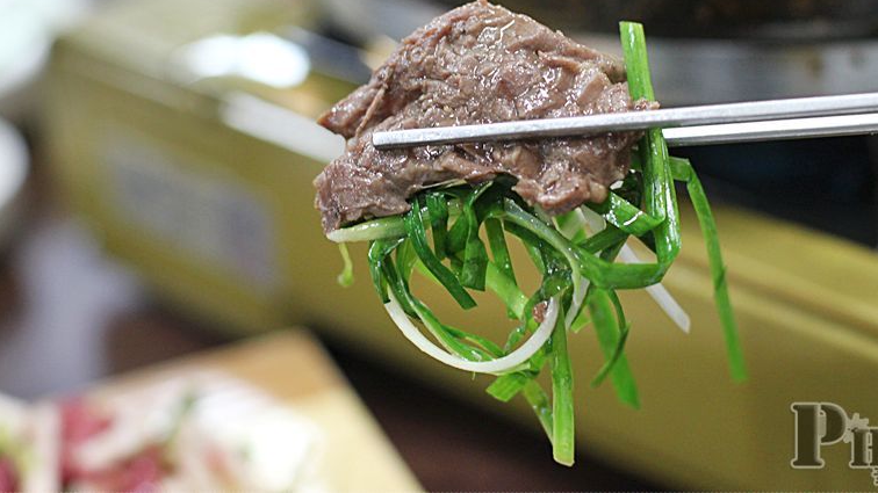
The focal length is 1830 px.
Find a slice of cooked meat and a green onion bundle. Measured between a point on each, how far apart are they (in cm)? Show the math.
Slice of cooked meat: at (475, 93), depth ≈ 33.9 cm
Green onion bundle: at (559, 260), depth ≈ 33.9 cm
Gap across the image ≈ 3.5 cm
Depth gap = 33.9 − 33.9 = 0.0 cm
Total distance = √(gap across the image² + depth gap²) = √(3.5² + 0.0²) = 3.5 cm
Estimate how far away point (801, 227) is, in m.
0.450
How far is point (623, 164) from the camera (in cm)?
33.5
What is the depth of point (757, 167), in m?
0.472
